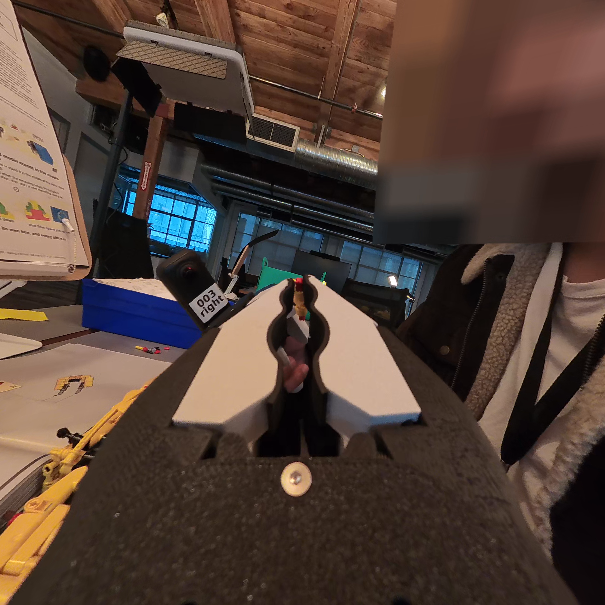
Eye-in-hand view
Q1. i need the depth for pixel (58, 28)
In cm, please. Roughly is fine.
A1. 321 cm.

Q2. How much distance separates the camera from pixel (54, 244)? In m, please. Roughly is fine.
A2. 0.39 m.

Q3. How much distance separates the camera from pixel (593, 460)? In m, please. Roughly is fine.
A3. 0.18 m.

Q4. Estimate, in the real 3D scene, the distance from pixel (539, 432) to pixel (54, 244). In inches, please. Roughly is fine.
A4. 26 in.

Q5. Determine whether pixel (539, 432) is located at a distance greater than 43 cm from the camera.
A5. No.

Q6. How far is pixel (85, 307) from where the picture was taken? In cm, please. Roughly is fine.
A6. 53 cm.

